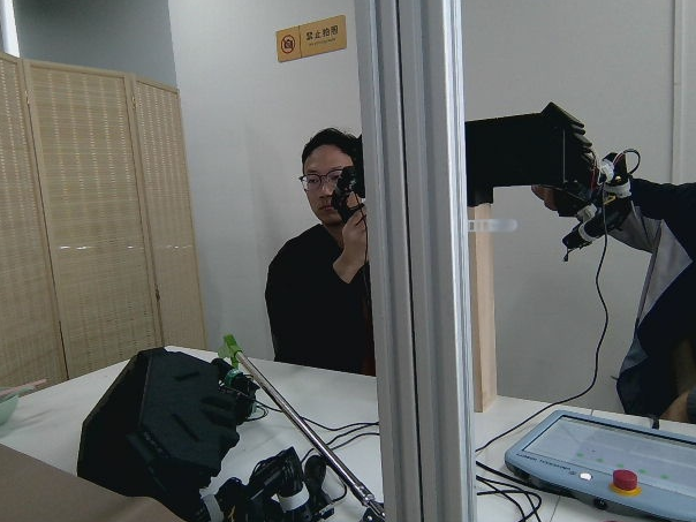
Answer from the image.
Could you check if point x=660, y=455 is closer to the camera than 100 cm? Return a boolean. True
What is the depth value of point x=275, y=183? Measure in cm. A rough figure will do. Approximately 282 cm.
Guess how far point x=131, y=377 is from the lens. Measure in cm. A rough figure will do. Approximately 86 cm.
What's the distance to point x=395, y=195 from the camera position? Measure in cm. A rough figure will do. Approximately 35 cm.
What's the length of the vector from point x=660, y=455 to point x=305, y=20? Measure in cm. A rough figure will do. Approximately 239 cm.
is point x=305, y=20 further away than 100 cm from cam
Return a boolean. True
